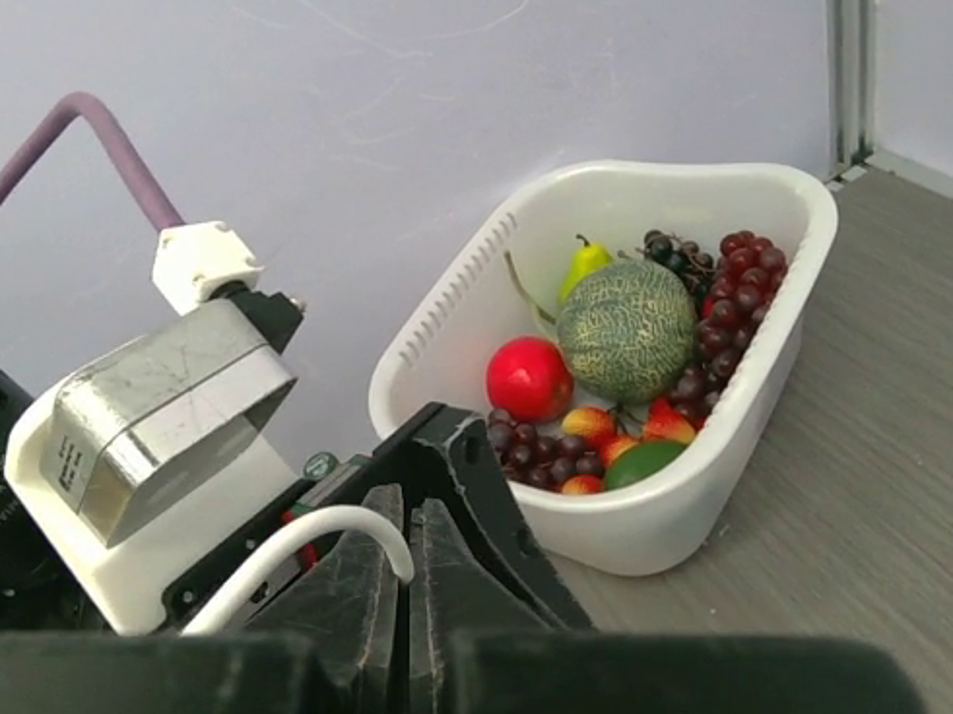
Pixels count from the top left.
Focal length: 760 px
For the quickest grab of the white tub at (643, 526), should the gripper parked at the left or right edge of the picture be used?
right
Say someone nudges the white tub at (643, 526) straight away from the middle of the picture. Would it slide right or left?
right
